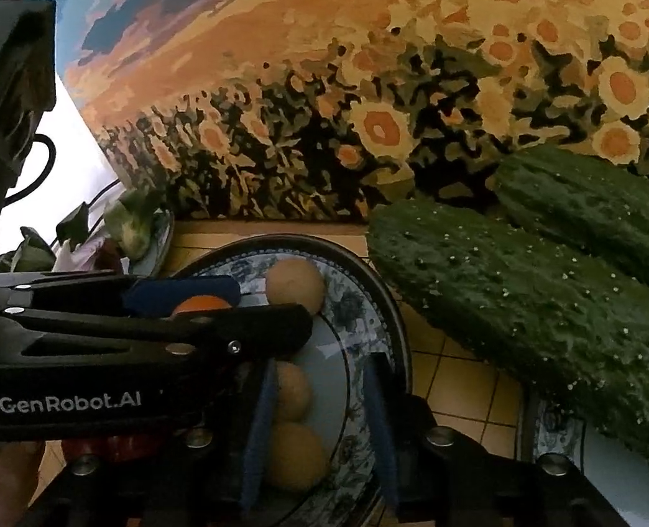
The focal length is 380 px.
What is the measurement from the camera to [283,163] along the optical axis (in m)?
0.208

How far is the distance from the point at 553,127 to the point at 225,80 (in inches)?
6.25

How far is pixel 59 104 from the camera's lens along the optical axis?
1.044 feet

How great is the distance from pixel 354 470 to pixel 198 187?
8.73 inches

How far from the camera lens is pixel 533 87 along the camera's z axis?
11.3 cm

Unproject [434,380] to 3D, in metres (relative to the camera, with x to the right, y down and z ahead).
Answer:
(0.041, 0.043, 0.132)

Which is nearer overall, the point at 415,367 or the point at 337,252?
the point at 415,367

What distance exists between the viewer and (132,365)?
0.073m

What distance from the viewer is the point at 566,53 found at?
0.097 m

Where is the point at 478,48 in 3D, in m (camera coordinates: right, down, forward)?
(0.055, -0.077, 0.114)

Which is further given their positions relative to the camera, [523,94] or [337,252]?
[337,252]

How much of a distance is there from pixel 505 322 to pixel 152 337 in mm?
90

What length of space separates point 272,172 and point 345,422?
0.478 feet

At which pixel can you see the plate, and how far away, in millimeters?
(359, 310), 152 millimeters

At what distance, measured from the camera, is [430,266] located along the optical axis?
0.103 m

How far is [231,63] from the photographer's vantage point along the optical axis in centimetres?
17.1

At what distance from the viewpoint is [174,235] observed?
0.291 meters

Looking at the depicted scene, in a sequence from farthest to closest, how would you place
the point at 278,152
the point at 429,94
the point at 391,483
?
the point at 278,152
the point at 429,94
the point at 391,483
